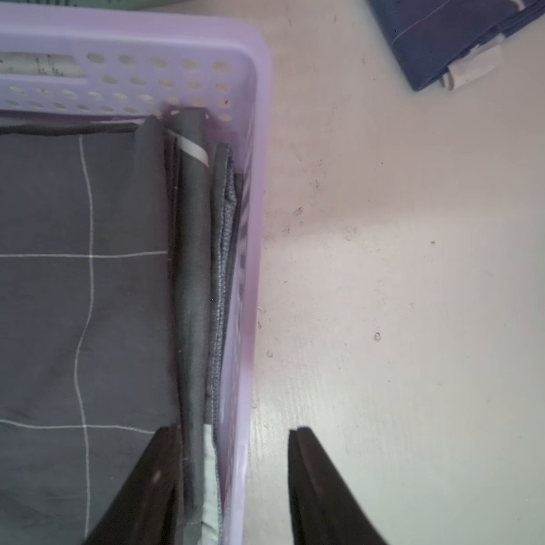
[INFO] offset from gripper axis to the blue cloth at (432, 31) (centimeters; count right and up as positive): [12.4, 13.1]
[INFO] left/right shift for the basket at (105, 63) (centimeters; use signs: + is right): -6.4
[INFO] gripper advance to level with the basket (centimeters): 10.0
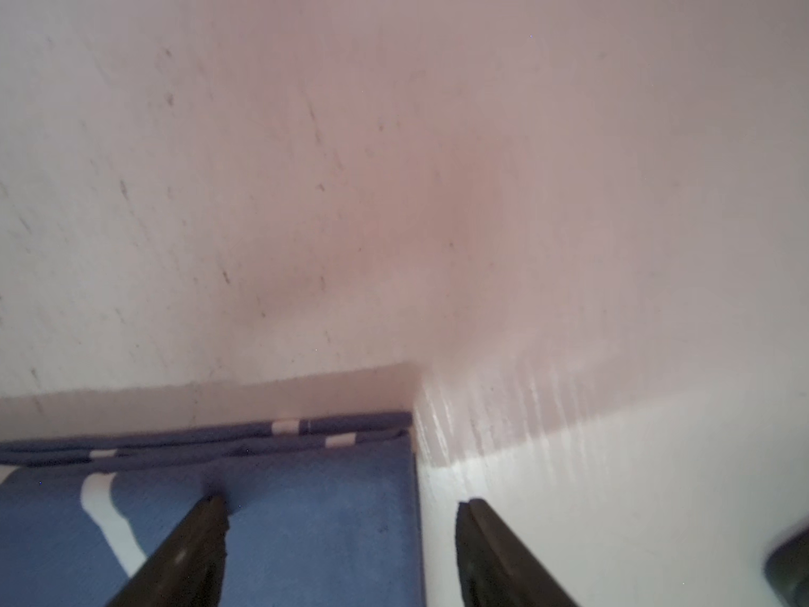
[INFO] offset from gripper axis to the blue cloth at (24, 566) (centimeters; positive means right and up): [-10.0, -2.3]
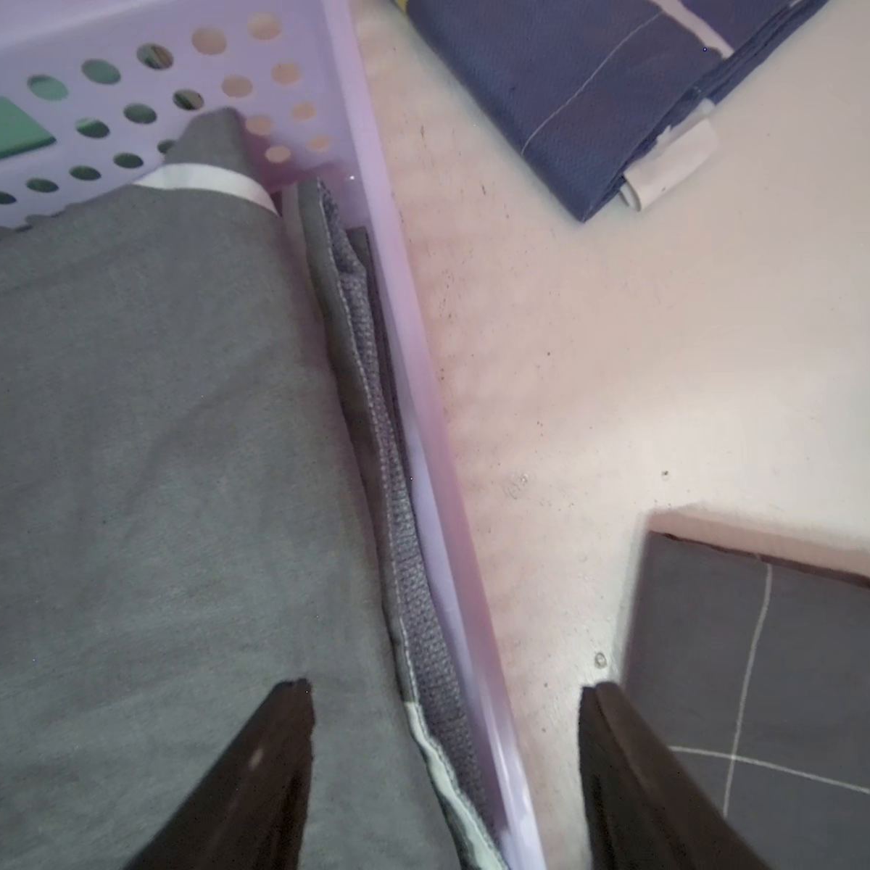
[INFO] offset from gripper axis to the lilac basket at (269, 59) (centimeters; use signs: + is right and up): [-5.8, 11.6]
